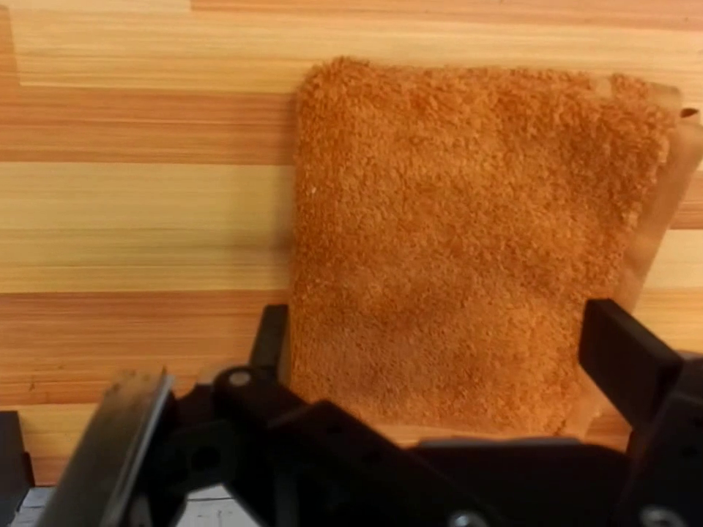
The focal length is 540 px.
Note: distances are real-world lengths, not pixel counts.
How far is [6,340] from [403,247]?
0.19 metres

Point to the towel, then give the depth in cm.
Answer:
(474, 219), 23.3 cm

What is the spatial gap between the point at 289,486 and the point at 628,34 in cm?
24.6

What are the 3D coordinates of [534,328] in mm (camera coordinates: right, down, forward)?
(86, 30, 252)

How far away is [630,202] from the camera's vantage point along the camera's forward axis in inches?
8.77

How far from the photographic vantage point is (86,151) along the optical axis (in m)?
0.23

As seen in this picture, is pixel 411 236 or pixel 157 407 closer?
pixel 157 407

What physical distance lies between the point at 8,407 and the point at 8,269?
0.07m

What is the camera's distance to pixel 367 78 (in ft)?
0.72

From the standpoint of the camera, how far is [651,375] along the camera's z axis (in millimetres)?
131

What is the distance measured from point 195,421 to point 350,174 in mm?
141

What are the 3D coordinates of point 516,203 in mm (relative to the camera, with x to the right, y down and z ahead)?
(71, -26, 230)

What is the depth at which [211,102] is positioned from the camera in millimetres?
231

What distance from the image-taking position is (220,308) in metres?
0.26

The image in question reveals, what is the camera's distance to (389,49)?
0.774ft

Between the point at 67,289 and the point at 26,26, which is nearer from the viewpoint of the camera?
the point at 26,26

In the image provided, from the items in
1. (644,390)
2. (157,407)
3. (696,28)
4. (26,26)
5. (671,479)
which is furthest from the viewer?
(696,28)

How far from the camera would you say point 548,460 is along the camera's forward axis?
95mm
